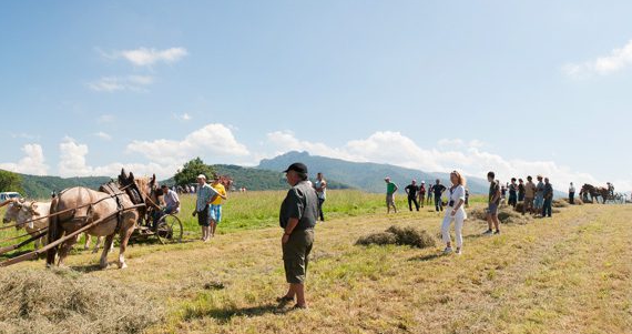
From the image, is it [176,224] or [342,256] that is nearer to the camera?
[342,256]

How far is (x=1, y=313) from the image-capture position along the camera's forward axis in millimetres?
4374

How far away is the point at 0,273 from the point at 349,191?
27.8 meters

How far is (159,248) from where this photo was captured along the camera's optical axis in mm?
11378

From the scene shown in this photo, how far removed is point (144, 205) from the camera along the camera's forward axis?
30.6 ft

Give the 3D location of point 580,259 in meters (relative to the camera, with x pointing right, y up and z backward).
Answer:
(5.83, -2.07, -9.35)

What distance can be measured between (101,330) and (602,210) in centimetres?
3059

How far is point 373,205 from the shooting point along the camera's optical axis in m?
28.4

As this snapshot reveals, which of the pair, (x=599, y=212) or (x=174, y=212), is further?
(x=599, y=212)

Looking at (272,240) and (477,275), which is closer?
(477,275)

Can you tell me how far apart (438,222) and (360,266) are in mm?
10191

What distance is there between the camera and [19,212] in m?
10.7

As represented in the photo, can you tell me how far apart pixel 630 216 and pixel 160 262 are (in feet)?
74.3

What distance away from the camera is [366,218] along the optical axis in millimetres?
20273

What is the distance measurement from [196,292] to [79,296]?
77.6 inches

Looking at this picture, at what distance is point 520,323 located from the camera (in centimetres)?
524

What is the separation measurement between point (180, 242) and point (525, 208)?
16519mm

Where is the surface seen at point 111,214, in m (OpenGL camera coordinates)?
(-4.50, -1.06, -8.19)

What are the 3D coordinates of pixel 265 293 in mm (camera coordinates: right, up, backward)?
(-849, -2088, -6383)

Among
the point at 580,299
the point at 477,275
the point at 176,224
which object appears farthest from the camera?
the point at 176,224

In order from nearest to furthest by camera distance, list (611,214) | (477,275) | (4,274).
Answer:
(4,274), (477,275), (611,214)

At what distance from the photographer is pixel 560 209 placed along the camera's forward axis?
2744cm

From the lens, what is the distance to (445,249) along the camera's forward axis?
9919 mm
